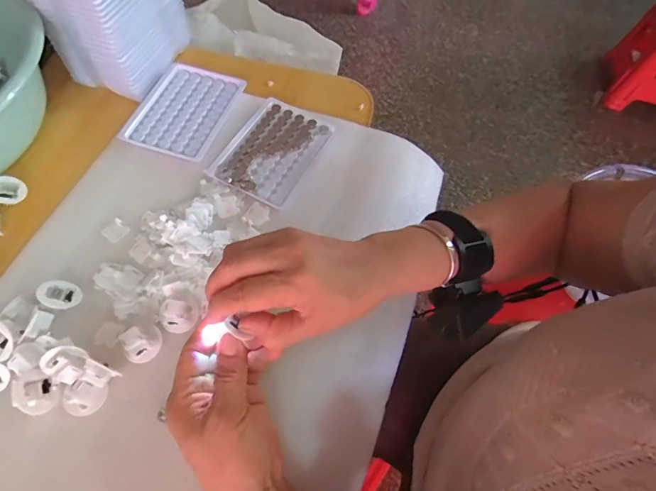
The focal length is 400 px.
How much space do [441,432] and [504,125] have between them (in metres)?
1.418

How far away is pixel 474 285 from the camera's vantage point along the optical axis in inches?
13.27

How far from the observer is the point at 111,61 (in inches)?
17.18

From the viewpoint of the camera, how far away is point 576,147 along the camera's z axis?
59.21 inches

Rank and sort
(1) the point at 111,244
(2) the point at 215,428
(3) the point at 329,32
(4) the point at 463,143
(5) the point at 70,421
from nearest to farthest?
(2) the point at 215,428
(5) the point at 70,421
(1) the point at 111,244
(4) the point at 463,143
(3) the point at 329,32

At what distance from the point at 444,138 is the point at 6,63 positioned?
127.7cm

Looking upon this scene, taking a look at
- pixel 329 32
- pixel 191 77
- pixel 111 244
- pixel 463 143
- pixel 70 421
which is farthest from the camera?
pixel 329 32

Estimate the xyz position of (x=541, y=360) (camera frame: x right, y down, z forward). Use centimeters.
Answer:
(14.1, 7.6, 26.4)

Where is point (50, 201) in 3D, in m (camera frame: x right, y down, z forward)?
(-0.289, -0.046, 0.415)

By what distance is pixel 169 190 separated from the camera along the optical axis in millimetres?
411

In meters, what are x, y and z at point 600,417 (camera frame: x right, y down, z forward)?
(0.151, 0.095, 0.220)

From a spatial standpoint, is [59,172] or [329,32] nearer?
[59,172]

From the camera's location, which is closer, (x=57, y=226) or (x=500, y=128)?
(x=57, y=226)

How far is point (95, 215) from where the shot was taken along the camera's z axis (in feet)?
1.292

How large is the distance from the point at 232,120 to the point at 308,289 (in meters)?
0.288

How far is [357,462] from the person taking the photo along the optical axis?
33.8 centimetres

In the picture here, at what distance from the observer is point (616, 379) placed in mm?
221

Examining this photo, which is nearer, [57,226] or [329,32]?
[57,226]

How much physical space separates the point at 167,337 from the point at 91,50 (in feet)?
1.071

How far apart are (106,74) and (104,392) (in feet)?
1.152

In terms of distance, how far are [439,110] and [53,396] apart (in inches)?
58.93

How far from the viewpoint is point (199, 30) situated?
59.1 cm

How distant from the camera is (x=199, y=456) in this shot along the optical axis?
0.824 ft
